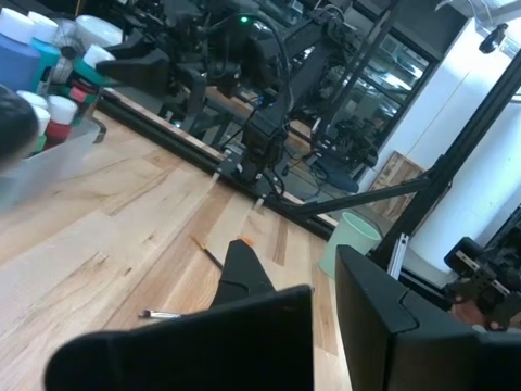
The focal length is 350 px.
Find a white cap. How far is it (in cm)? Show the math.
Pixel: (62, 106)
Endpoints: (62, 97), (62, 124)
Span in pixels = 124 - 97 = 27 px
Actual span ≈ 3.0 cm
Depth = focal length × actual span / span in pixels = 350 × 3.0 / 27 = 38.9 cm
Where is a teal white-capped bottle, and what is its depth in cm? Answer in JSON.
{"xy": [45, 25], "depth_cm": 38.6}
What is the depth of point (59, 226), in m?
0.372
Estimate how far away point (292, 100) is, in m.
0.704
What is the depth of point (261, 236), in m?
0.629
